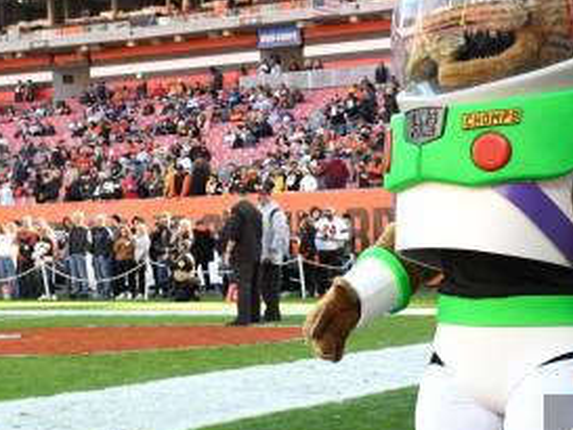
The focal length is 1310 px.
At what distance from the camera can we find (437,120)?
328cm

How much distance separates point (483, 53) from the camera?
128 inches

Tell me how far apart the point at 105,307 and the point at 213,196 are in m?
5.45

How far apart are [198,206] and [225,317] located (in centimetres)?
877

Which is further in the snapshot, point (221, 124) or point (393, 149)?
point (221, 124)

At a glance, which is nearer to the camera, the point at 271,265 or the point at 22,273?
the point at 271,265

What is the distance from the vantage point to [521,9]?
10.6ft

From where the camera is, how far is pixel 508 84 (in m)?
3.17

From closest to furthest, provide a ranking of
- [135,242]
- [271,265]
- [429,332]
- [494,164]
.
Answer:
[494,164] → [429,332] → [271,265] → [135,242]

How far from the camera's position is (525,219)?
10.4 feet

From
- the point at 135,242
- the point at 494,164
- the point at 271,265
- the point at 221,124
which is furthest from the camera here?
the point at 221,124

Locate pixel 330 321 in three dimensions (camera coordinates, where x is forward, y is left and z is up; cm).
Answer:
(356, -12, -29)

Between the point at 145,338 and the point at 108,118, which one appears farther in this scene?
the point at 108,118

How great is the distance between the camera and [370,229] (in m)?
23.5

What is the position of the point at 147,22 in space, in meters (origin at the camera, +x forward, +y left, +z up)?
(55.18, 5.60, 7.87)

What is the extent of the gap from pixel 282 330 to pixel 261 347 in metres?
2.06

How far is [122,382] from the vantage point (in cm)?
1039

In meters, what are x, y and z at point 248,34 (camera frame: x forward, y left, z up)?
(53.23, 1.46, 7.17)

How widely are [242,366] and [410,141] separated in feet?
26.4

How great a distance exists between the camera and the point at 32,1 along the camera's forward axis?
63.2 meters

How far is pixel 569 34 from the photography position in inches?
128

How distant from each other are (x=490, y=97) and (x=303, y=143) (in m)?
34.1

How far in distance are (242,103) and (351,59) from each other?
5962 millimetres
